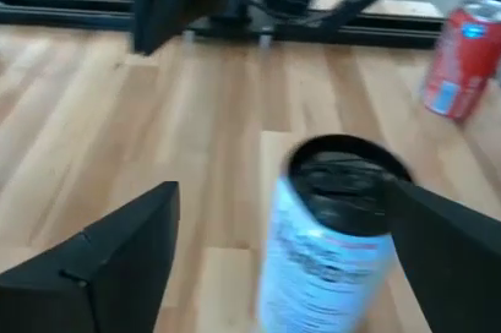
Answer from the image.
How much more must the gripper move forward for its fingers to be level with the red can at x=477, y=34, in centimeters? 29.8
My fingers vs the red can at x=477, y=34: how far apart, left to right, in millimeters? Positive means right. +211
